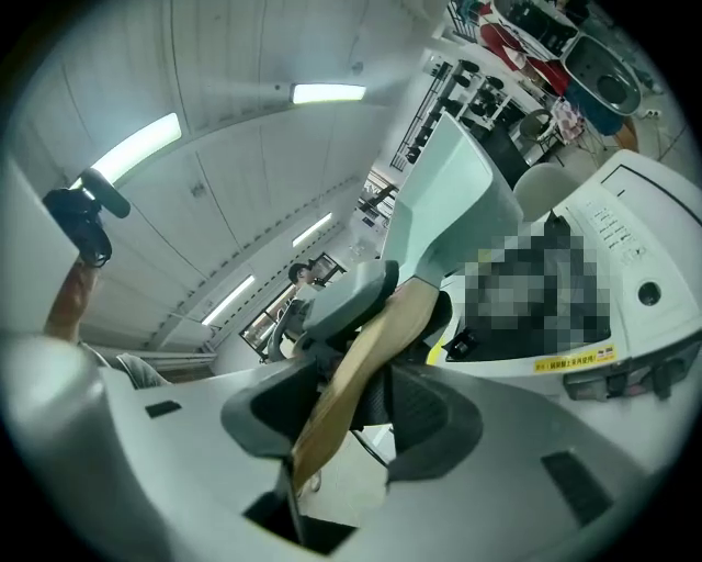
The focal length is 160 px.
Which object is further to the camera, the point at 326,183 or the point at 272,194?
the point at 326,183

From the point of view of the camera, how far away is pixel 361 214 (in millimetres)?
4347

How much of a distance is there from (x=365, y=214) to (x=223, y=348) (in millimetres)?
5124

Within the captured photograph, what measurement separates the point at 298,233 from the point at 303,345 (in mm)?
3619

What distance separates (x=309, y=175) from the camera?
8.399 ft

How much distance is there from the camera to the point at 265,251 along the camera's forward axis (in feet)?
9.563

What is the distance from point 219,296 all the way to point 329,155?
322.8 cm

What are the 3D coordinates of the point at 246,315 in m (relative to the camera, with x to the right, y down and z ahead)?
(-2.630, 0.949, 3.776)

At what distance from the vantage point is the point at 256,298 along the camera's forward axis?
12.335 ft

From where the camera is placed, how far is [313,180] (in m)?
2.734

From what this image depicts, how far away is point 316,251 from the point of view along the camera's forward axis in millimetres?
4263

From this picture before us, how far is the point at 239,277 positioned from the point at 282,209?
1.465m

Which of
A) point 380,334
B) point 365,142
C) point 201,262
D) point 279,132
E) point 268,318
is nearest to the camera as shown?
point 380,334

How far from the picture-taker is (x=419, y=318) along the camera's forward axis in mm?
92

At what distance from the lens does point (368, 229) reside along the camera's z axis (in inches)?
168.42

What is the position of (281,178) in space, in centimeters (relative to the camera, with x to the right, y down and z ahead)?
(-100.5, -147.2, 212.9)

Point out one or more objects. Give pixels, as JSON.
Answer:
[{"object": "pan", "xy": [455, 203]}]

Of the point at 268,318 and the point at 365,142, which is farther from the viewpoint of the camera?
the point at 268,318
